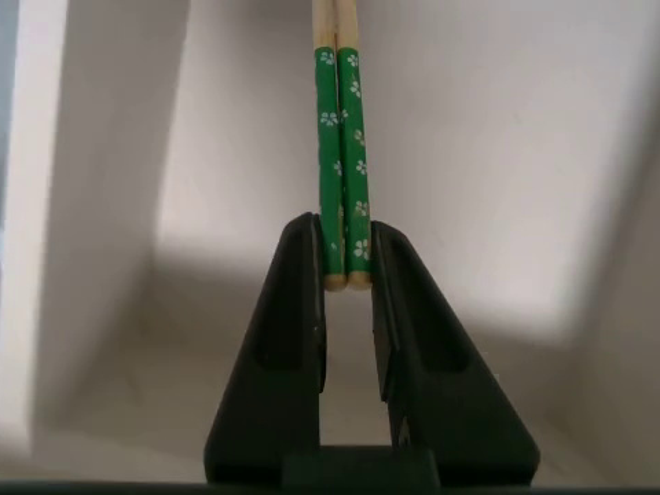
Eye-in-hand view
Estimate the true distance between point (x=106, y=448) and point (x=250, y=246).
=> About 0.16 m apart.
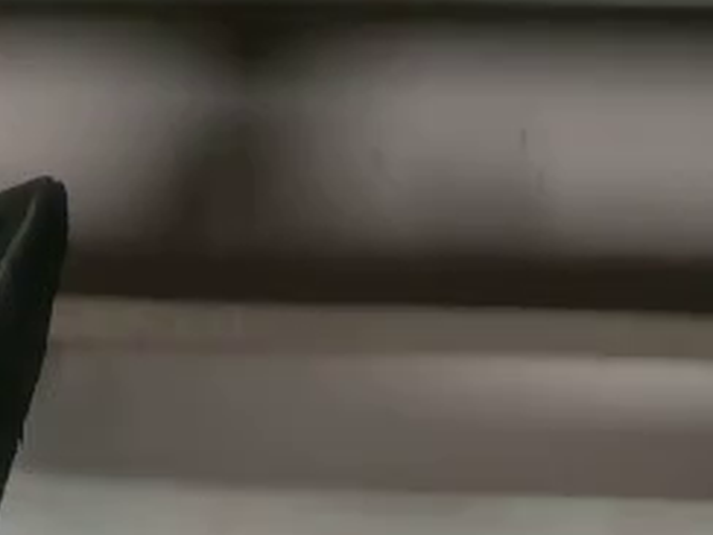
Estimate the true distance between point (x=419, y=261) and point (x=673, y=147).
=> About 0.10 m apart.
